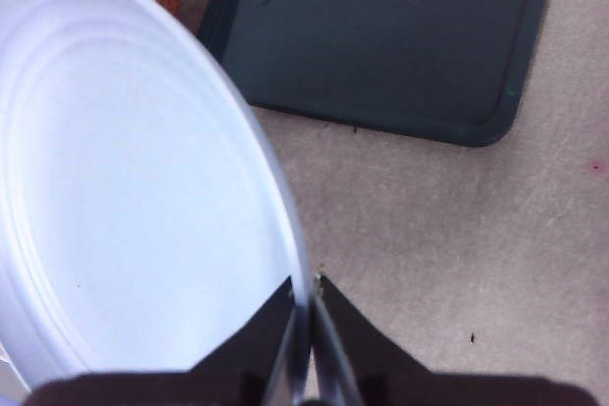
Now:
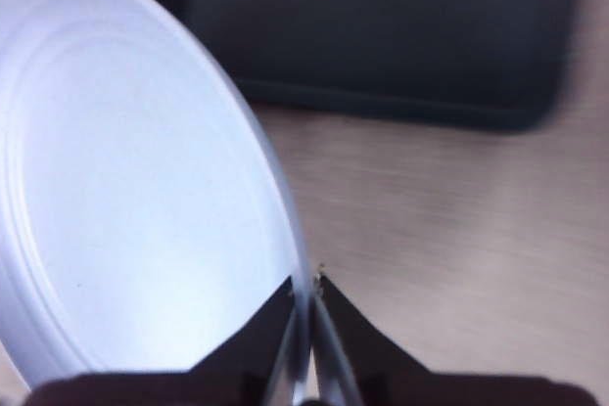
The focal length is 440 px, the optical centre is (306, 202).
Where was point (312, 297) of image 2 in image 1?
on the gripper
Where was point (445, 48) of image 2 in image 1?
[425, 83]
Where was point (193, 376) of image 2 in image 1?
on the gripper
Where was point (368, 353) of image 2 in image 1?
on the gripper
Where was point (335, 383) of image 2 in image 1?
on the gripper
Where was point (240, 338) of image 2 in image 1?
on the gripper
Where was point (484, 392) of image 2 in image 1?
on the gripper
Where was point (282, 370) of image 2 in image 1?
on the gripper
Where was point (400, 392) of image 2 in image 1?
on the gripper
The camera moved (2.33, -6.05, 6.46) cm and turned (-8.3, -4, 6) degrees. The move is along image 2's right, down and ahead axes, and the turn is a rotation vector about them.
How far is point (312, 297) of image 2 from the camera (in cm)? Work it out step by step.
In image 1: it moves with the camera, so can't triangulate
Estimated depth ≈ 11.8 cm
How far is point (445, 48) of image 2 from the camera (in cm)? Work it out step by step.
In image 1: (425, 83)
Lens distortion: small
Without the rotation = (425, 83) rotated by (8.3, 4, -6) degrees = (448, -7)
Shift in y = -7 − 48 = -55 px
Pixels from centre = -7 − 202 = -209 px
Depth = (focal length × move down − pixels from centre × move ahead) / shift = (440 × (-6.05) − (-209) × 6.46) / (-55) = (-2662 − (-1350.14)) / (-55) = -1311.86 / (-55) = 23.9 cm
